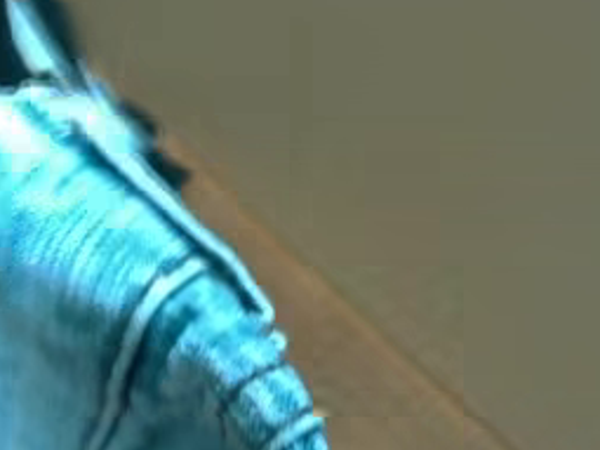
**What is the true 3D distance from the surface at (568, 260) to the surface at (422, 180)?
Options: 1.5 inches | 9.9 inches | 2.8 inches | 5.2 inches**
5.2 inches

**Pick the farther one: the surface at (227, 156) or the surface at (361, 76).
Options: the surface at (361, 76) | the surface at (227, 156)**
the surface at (227, 156)

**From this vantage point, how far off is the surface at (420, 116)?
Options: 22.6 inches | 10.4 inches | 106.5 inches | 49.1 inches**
22.6 inches

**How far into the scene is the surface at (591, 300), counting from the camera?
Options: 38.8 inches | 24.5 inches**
24.5 inches

